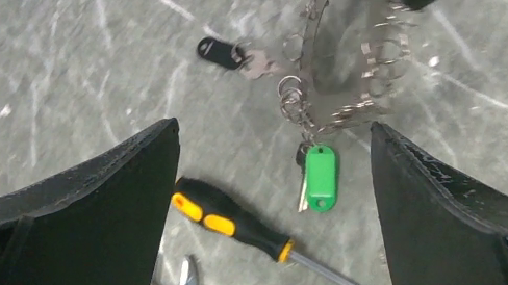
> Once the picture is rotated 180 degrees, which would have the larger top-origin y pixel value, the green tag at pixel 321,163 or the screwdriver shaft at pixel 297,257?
The green tag.
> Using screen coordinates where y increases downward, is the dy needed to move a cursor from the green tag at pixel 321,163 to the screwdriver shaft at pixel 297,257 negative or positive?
Positive.
